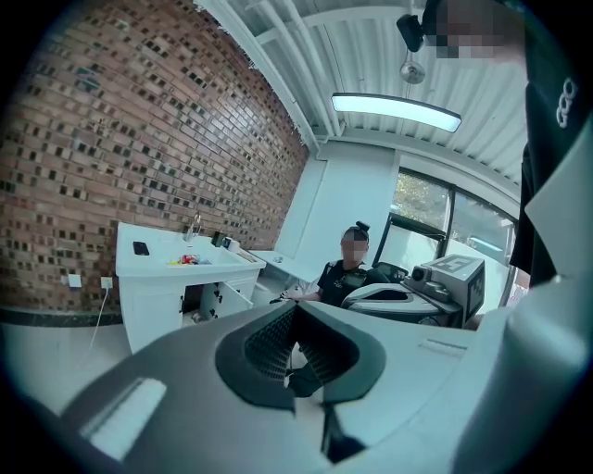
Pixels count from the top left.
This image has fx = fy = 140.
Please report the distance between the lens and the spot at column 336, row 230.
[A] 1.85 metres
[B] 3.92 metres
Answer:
[A] 1.85 metres
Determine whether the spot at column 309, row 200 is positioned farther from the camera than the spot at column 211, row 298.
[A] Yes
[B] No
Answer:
[A] Yes
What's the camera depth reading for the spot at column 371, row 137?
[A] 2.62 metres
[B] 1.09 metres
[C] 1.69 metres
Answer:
[C] 1.69 metres
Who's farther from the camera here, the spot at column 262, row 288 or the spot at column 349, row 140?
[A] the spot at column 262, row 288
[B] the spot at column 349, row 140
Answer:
[B] the spot at column 349, row 140
